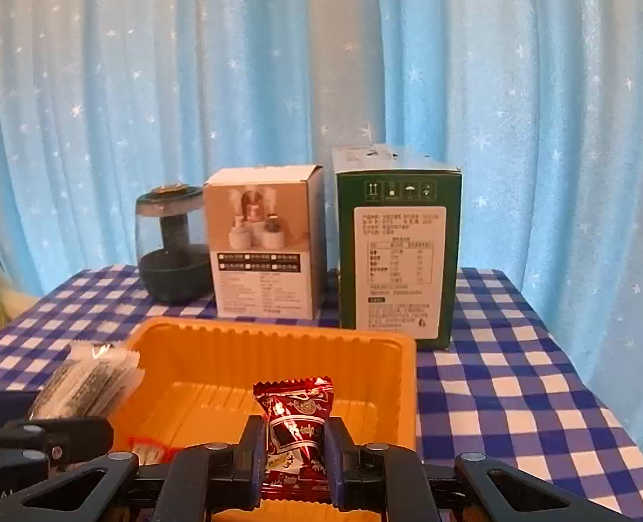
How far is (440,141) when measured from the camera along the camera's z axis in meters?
0.74

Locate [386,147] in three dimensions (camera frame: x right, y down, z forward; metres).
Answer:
(0.099, -0.173, 0.647)

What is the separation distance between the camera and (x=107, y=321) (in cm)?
58.3

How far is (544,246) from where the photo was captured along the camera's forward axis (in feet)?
2.45

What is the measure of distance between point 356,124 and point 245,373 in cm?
44.6

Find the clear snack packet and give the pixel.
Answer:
(91, 380)

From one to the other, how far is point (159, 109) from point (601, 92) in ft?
2.83

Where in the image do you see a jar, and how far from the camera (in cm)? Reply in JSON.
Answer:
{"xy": [173, 246], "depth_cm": 62.9}

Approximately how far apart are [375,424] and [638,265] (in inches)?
24.44

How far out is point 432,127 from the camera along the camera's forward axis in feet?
2.49

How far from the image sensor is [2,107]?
101.2cm

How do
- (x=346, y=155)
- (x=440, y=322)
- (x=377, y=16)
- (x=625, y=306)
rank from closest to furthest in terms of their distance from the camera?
(x=440, y=322), (x=346, y=155), (x=377, y=16), (x=625, y=306)

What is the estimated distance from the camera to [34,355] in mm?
496

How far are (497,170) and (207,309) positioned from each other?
0.51 metres

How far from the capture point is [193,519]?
0.06 m

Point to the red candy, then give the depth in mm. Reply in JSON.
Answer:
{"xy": [296, 421], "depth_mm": 138}

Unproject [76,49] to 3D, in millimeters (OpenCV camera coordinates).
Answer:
(-583, -550, 871)

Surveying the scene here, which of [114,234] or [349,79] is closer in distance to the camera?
[349,79]

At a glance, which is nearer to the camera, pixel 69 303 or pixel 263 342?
pixel 263 342

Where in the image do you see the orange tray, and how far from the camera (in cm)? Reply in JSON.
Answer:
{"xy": [404, 386], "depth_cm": 33.1}

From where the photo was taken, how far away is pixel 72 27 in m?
0.85
